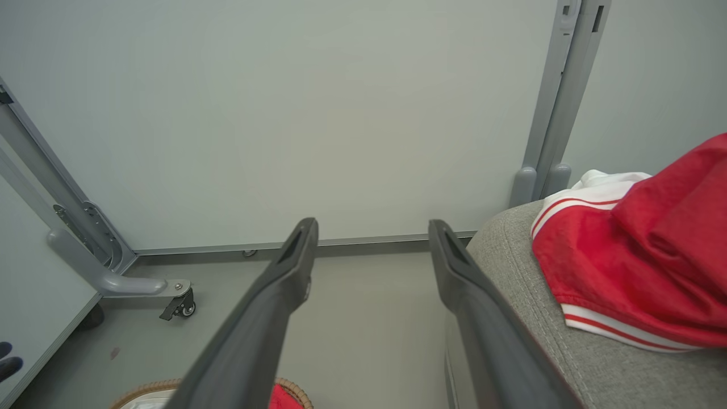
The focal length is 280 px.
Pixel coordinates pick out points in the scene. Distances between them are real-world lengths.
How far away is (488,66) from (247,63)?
1.276 ft

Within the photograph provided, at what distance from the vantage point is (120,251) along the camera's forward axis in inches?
27.21

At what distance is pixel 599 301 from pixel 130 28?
660mm

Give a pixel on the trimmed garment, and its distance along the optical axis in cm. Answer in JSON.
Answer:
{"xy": [635, 267], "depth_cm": 17.4}

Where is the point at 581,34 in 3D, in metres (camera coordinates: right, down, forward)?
(0.335, -0.262, 0.411)

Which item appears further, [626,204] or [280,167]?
[280,167]

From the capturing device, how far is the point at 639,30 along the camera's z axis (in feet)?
1.306

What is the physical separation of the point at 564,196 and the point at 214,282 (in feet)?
2.449

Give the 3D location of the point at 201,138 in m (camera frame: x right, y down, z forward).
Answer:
(-0.310, -0.125, 0.526)

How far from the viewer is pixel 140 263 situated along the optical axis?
2.582 feet

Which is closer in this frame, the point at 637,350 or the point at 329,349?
the point at 637,350

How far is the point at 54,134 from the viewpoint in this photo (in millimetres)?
524

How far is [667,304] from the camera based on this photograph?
5.87 inches

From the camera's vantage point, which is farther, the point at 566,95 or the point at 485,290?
the point at 566,95

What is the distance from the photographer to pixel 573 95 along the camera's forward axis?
46.1 centimetres

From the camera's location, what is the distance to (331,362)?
506 millimetres

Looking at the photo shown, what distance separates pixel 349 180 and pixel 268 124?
0.609ft

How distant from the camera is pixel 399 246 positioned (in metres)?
0.730

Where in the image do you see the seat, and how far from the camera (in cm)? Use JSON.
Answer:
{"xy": [510, 255], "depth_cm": 25.8}
